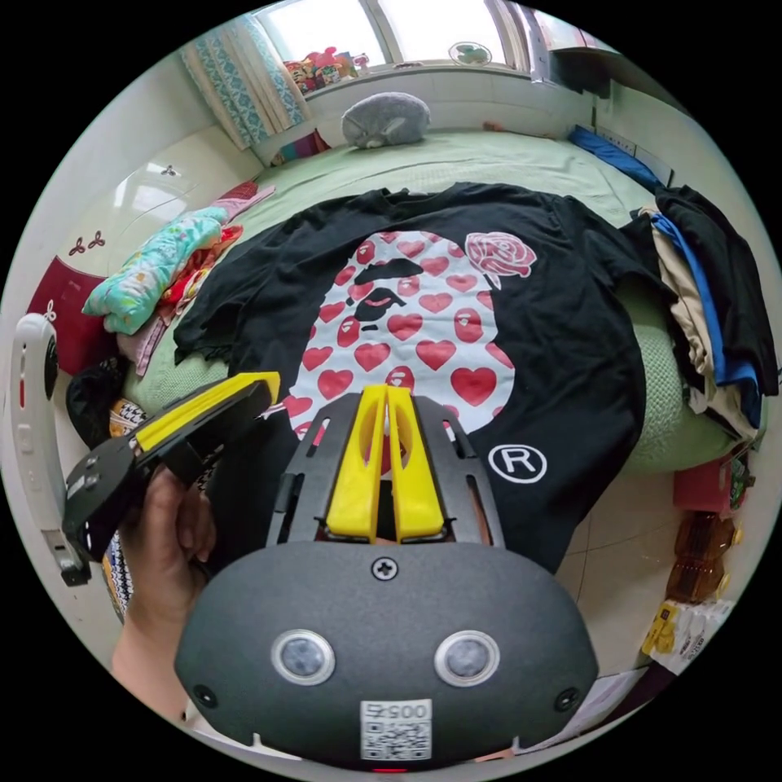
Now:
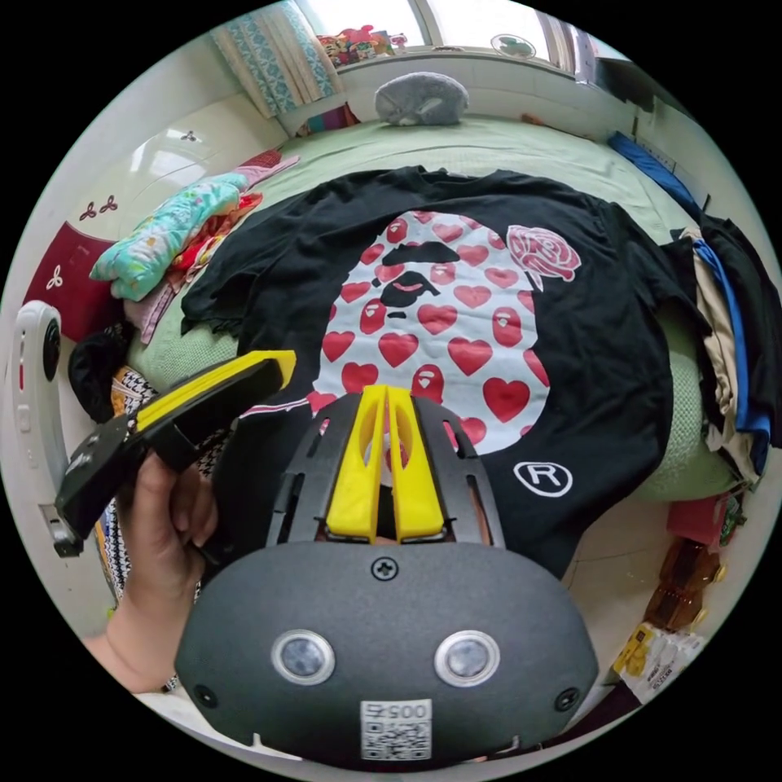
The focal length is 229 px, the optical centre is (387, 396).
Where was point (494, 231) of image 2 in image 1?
[453, 242]
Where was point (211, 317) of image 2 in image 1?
[203, 346]
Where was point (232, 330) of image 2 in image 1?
[223, 356]
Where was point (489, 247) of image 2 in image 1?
[450, 256]
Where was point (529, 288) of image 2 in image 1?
[488, 288]
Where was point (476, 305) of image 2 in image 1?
[439, 310]
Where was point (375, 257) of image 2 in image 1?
[347, 278]
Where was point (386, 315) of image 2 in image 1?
[360, 329]
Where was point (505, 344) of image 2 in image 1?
[467, 340]
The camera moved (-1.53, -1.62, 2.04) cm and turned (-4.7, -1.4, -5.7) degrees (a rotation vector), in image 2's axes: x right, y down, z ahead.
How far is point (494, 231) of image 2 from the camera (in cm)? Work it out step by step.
Same point in image 1: (453, 242)
Lens distortion: too large to triangulate
Depth ≈ 22.6 cm
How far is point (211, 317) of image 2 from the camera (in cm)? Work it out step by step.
Same point in image 1: (203, 346)
Lens distortion: too large to triangulate
Depth ≈ 30.6 cm
